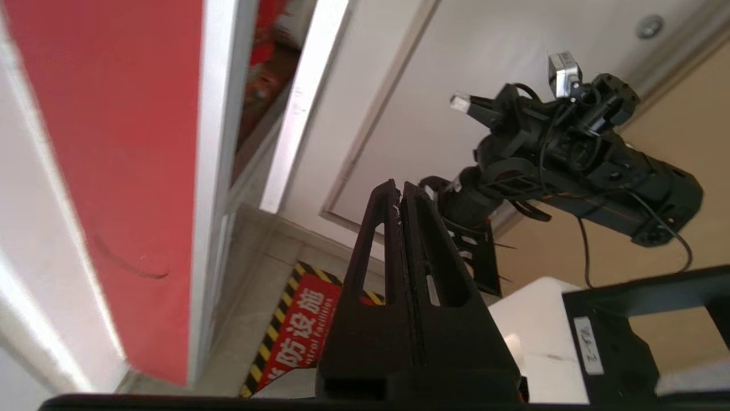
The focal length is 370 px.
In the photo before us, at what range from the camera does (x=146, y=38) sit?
0.28m

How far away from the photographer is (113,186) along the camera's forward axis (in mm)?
407

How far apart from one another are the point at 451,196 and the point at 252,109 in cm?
33.3

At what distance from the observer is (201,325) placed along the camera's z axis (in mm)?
639

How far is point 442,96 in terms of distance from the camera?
43.26 inches

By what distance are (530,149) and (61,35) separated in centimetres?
47.6

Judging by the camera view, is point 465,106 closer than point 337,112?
Yes

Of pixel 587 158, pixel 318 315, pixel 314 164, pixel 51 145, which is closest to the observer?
pixel 51 145

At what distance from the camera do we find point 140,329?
26.69 inches

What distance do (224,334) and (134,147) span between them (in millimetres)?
1078

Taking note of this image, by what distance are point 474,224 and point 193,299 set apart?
457 mm

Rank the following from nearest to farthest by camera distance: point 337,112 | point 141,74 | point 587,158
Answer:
1. point 141,74
2. point 587,158
3. point 337,112

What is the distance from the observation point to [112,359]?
2.439 ft

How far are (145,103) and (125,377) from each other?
0.82 meters

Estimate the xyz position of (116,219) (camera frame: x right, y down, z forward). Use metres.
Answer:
(-0.305, 0.012, 0.450)

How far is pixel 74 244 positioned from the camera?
0.49 m

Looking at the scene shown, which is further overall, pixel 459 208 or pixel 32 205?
pixel 459 208

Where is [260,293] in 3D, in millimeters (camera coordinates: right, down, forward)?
(-403, 319, 1411)

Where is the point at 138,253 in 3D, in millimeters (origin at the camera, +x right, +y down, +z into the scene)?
(-306, 58, 495)

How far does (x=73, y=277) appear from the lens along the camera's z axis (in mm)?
515

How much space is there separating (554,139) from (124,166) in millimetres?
477

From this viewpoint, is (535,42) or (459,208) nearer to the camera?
(459,208)

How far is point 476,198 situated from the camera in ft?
1.87
